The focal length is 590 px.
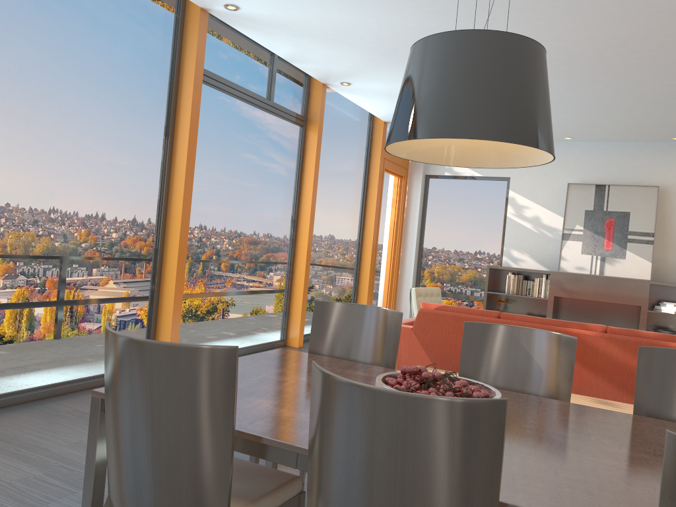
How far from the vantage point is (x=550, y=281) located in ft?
27.2

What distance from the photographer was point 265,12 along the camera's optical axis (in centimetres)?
493

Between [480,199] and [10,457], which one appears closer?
[10,457]

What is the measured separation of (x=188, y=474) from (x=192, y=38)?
4.24 meters

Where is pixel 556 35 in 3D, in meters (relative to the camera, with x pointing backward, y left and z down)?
(-4.83, -1.81, -1.76)

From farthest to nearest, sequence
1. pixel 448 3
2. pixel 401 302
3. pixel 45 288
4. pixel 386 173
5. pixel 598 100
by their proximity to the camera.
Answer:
pixel 401 302
pixel 386 173
pixel 598 100
pixel 448 3
pixel 45 288

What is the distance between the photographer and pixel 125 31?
4.49m

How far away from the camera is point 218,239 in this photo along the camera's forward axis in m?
5.73

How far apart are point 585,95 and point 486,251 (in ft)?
11.4

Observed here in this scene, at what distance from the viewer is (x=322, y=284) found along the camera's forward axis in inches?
307

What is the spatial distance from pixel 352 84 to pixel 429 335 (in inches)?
135

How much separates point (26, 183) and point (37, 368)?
4.17ft

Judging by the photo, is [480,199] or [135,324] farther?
[480,199]

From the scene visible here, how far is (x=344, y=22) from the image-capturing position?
499cm

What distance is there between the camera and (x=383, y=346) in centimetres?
286

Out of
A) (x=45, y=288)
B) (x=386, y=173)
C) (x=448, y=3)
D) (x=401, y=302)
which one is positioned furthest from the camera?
(x=401, y=302)

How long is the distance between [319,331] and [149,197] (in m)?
2.55

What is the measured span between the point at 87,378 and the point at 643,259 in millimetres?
7186

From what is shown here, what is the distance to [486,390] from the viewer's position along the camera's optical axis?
6.81 ft

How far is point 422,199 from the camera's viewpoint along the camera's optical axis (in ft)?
32.4

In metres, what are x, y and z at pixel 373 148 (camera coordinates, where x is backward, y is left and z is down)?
(-8.73, -0.53, -1.48)

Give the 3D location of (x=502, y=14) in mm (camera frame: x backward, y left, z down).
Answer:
(-4528, -1274, -1806)

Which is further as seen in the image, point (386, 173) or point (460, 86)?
point (386, 173)
